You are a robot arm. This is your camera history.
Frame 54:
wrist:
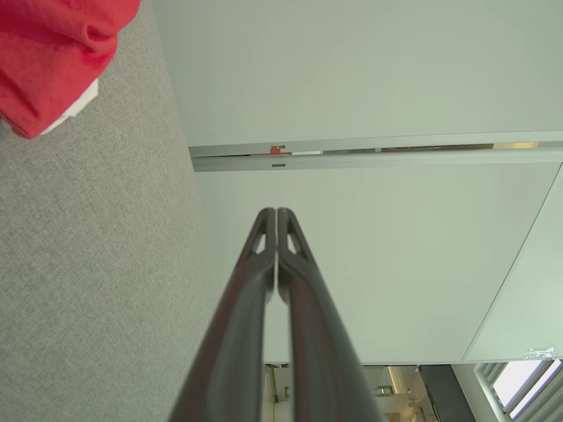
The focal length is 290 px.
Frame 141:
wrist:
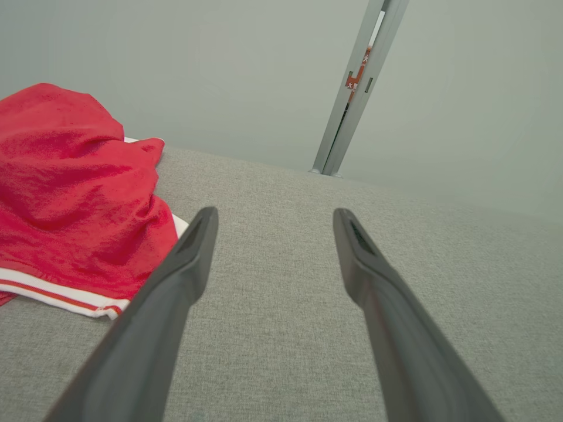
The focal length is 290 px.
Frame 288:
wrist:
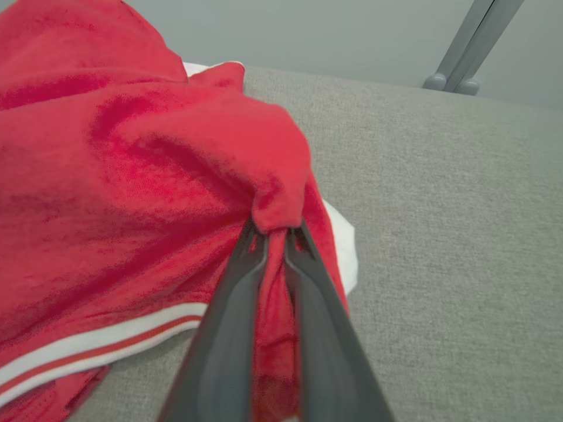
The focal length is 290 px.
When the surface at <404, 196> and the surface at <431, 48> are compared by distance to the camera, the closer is the surface at <404, 196>.
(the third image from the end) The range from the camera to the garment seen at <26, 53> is 12.2cm.
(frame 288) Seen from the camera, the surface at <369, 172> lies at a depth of 21.9cm.
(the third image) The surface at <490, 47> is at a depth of 49.9cm.
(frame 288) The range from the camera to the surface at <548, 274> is 18.1cm.
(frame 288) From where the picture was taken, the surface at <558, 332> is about 16.1cm away.
